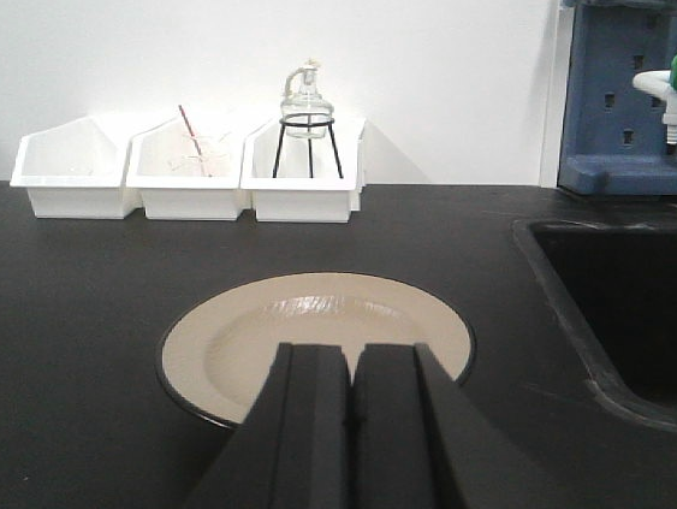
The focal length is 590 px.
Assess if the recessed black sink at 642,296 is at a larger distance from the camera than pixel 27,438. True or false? true
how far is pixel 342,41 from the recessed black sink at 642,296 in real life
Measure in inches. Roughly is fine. ~22 inches
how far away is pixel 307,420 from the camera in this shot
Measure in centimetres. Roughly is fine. ~9 centimetres
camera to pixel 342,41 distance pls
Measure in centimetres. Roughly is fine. ~92 centimetres
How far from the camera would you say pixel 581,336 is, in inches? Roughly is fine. ~20 inches
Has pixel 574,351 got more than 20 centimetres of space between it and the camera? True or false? true
